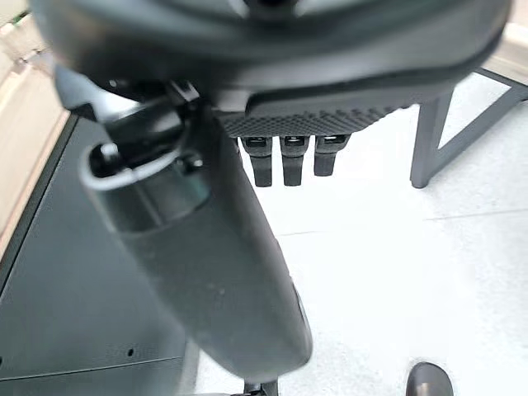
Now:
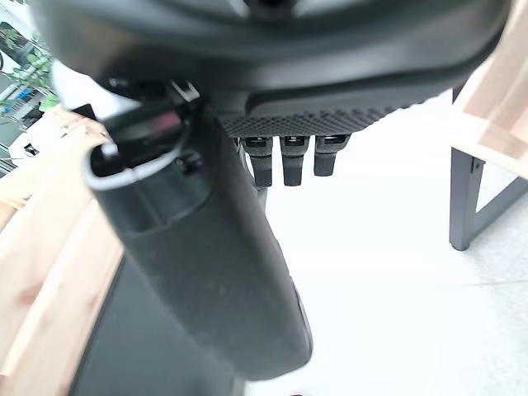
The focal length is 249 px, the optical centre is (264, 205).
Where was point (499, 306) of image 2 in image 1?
[452, 239]
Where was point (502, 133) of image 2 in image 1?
hidden
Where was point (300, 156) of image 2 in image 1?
on the gripper
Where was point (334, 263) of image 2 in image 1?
[297, 206]
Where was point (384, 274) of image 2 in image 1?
[345, 214]
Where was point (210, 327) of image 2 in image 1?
on the gripper
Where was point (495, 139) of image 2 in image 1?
hidden
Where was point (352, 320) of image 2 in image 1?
[312, 260]
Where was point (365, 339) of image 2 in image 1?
[324, 276]
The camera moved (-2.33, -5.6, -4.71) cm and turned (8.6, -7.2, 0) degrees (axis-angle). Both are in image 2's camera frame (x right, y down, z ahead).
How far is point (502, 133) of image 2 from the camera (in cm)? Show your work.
Match in image 1: hidden, so can't triangulate
Depth: about 24.2 cm
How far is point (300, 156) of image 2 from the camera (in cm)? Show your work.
Match in image 1: it moves with the camera, so can't triangulate
Depth: about 15.0 cm
